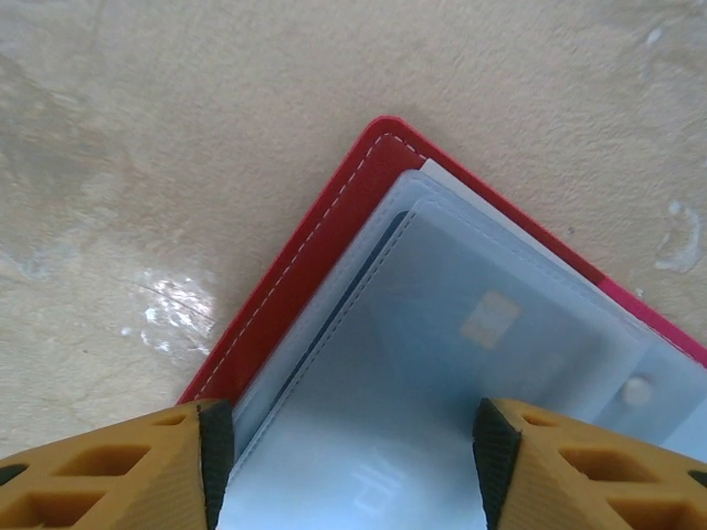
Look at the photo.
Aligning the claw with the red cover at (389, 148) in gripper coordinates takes 0.7cm right and 5.3cm up.
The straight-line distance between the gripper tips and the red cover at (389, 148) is 5.8cm.
